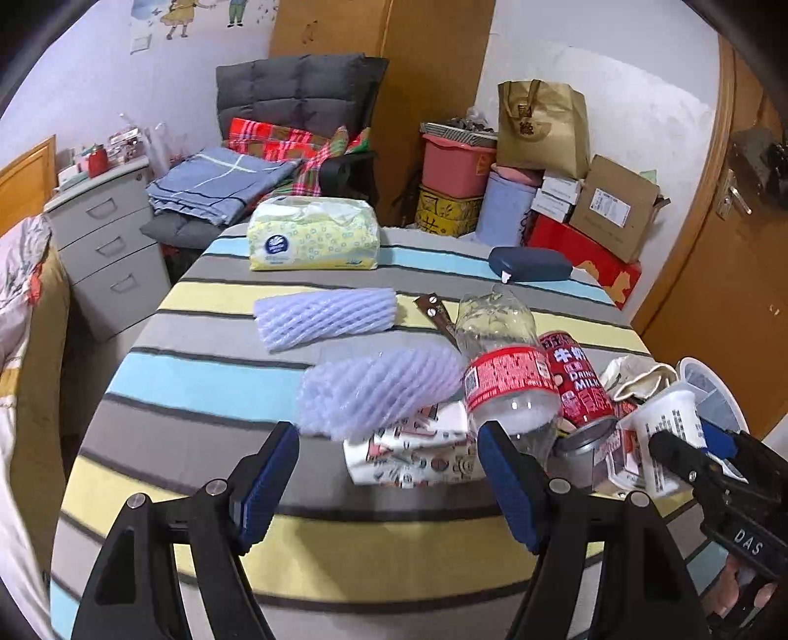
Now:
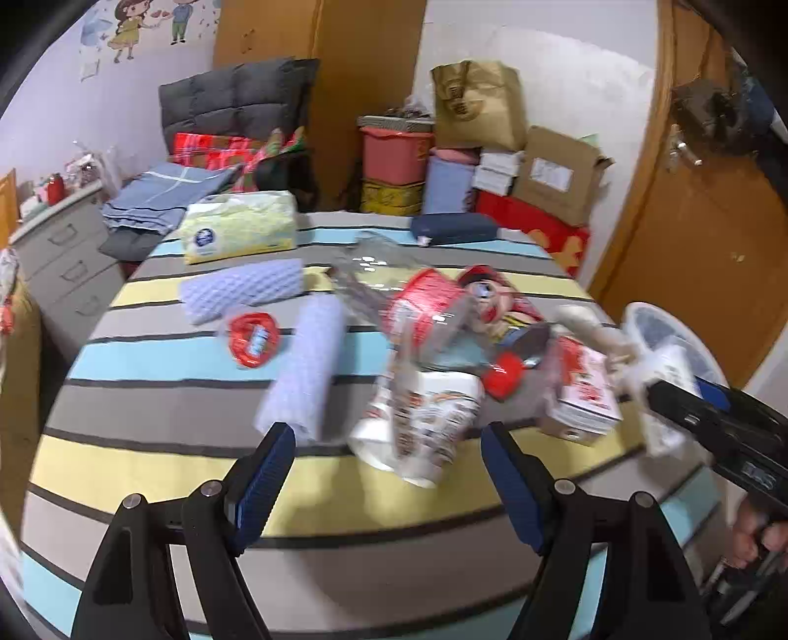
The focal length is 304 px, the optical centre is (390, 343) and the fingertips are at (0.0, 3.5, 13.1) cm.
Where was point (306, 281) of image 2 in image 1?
[396, 314]
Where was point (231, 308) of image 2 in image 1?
[314, 338]
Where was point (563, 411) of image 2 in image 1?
[620, 476]
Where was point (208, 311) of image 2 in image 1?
[288, 339]
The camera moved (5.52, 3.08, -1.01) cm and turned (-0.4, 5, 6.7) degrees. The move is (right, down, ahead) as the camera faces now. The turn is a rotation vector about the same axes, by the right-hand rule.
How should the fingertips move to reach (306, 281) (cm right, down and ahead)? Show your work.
In image 1: (396, 314)
Lens distortion: too large to triangulate
Depth ≈ 27.3 cm
Right of the camera ≈ -7.9 cm
Down from the camera ≈ -5.9 cm
From the fingertips = (right, down, depth) − fingertips = (-7.9, -5.9, 27.3) − (0.0, 3.5, 13.1) = (-7.9, -9.4, 14.2) cm
Would closing now pinch that exact spot? no
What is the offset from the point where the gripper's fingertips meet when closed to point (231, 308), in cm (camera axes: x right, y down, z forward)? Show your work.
In image 1: (314, 338)
Lens distortion: too large to triangulate
Depth ≈ 22.0 cm
Right of the camera ≈ -12.8 cm
Down from the camera ≈ -2.9 cm
From the fingertips = (right, down, depth) − fingertips = (-12.8, -2.9, 22.0) − (0.0, 3.5, 13.1) = (-12.8, -6.4, 8.9) cm
Would closing now pinch that exact spot? no
